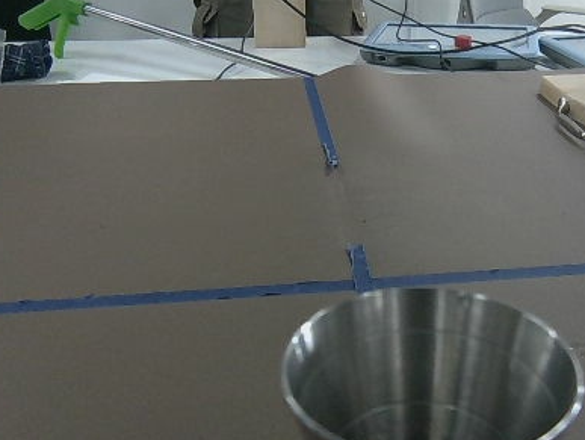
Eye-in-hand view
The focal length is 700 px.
[INFO] the spot at (103, 428) camera distance (millimetres): 276
[INFO] the spot at (197, 254) to the spot at (446, 306) depth separation (millimetres): 225
[INFO] depth order the spot at (287, 322) vs the spot at (30, 186) - farther: spot at (30, 186)
[INFO] the spot at (65, 330) depth (from camera) (millimetres): 337
[INFO] the spot at (177, 319) depth estimate (millimetres): 339
[INFO] distance from the spot at (103, 428) to the spot at (287, 322) (millimetres): 94
